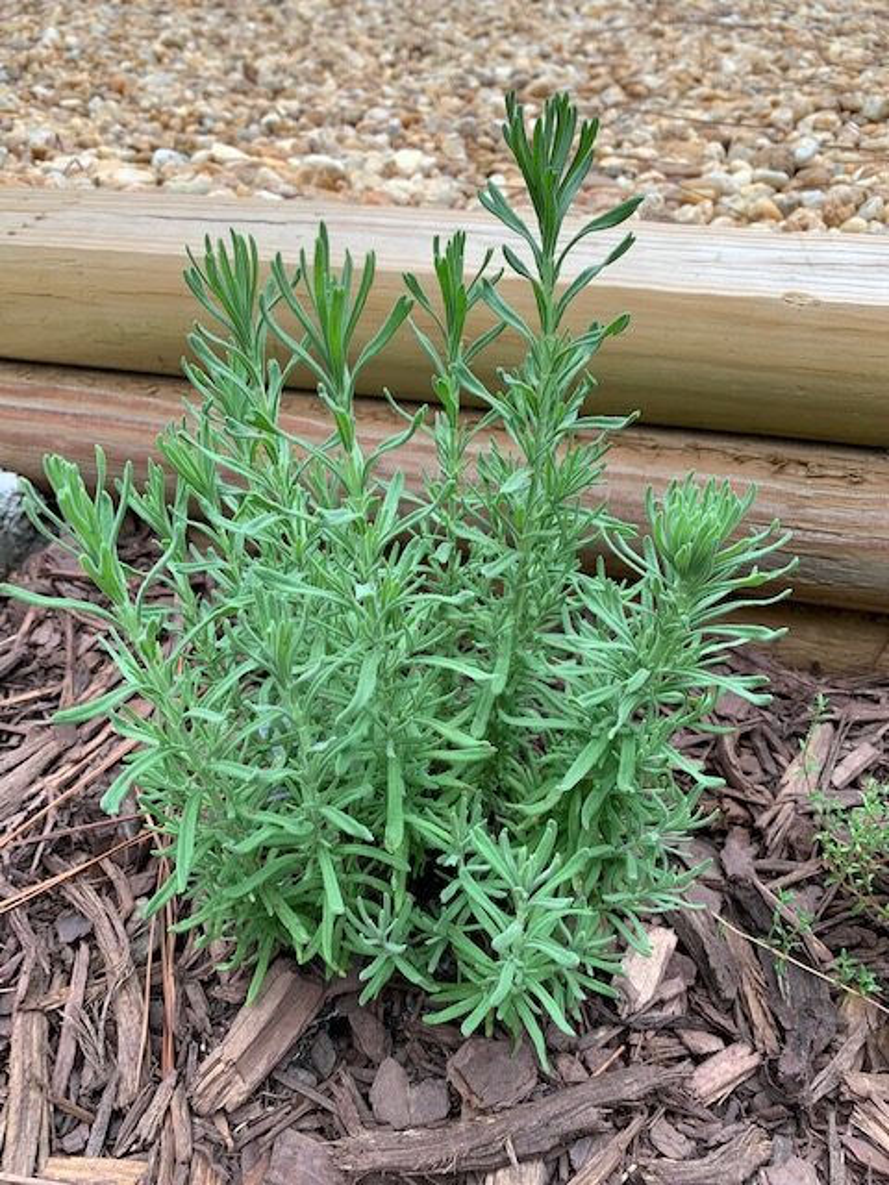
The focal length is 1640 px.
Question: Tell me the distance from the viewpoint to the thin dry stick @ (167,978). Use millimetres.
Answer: 502

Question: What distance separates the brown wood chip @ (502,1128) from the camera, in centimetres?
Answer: 46.2

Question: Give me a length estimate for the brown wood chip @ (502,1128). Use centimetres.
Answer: 9.9

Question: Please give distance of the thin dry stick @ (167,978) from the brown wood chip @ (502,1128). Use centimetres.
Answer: 11.4

